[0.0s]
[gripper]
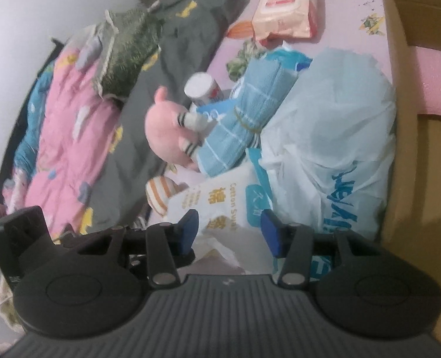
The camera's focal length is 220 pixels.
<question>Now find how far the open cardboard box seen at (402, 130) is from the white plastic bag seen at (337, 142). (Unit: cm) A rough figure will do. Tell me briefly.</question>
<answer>approx 5 cm</answer>
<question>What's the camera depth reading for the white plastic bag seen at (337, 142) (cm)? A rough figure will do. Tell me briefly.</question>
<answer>I'd say 13 cm.</answer>
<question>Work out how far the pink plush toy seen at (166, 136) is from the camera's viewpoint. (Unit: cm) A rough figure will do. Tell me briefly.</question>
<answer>About 29 cm from the camera.</answer>
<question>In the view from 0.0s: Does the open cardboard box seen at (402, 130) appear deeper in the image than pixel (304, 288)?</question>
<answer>Yes</answer>
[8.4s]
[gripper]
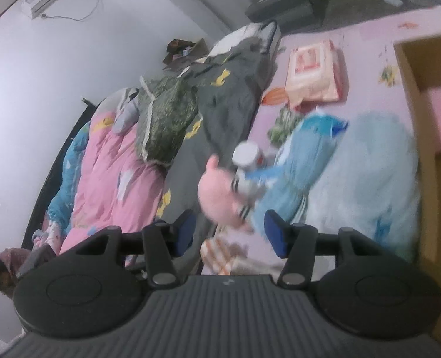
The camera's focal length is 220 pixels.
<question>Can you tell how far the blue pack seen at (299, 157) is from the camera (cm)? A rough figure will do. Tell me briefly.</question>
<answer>It's roughly 23 cm from the lens.</answer>
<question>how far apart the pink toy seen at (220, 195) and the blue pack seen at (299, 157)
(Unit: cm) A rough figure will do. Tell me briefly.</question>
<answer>14 cm</answer>
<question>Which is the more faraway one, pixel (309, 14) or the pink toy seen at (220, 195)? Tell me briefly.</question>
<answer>Pixel (309, 14) is the farther one.</answer>
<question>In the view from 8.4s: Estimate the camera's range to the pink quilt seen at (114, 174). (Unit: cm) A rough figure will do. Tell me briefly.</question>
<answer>The depth is 65 cm.</answer>
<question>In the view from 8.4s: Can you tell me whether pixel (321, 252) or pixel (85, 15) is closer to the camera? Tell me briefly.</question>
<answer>That's pixel (321, 252).</answer>
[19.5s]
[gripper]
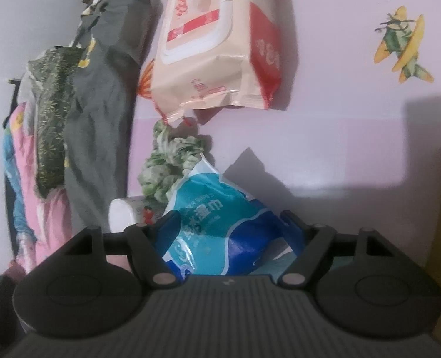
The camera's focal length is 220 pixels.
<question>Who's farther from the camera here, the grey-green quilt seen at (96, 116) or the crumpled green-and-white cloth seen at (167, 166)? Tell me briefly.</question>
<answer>I'd go with the grey-green quilt.</answer>
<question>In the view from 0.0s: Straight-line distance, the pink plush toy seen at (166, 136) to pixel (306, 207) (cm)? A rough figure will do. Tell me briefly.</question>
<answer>Straight line: 22 cm.</answer>
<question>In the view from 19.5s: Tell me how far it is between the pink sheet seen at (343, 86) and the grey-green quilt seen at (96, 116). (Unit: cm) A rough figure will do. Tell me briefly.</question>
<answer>About 30 cm.</answer>
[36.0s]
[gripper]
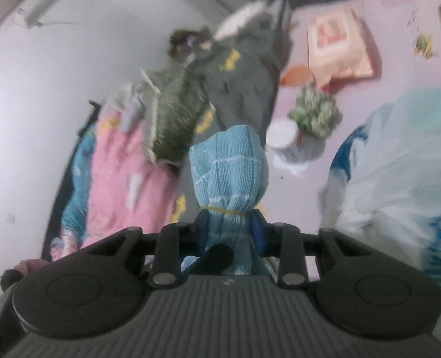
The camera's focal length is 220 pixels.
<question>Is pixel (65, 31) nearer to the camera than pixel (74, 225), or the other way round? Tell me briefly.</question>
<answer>The closer one is pixel (74, 225).</answer>
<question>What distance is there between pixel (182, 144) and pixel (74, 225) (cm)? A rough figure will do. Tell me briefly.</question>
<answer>Roughly 105 cm in a straight line.</answer>
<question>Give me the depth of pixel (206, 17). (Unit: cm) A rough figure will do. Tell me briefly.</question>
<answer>About 202 cm from the camera.</answer>
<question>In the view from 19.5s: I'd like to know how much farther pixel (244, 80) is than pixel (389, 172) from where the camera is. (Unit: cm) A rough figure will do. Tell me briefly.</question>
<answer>Depth difference is 3 cm.</answer>
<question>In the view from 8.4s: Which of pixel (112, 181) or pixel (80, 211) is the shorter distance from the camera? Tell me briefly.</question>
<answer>The nearer one is pixel (112, 181).</answer>
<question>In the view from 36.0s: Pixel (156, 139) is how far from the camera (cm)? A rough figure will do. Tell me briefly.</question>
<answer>Depth: 51 cm.</answer>
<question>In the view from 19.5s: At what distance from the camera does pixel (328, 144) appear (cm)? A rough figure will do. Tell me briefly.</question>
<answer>I'd estimate 14 cm.</answer>
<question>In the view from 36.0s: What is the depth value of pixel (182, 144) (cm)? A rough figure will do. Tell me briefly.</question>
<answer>Approximately 55 cm.</answer>
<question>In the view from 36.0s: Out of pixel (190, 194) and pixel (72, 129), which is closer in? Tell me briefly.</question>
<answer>It's pixel (190, 194).</answer>
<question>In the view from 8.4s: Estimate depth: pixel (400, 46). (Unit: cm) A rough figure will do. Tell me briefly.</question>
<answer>It's roughly 17 cm from the lens.</answer>
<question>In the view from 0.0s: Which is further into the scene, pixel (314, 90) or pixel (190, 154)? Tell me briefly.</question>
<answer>Pixel (190, 154), by depth.</answer>
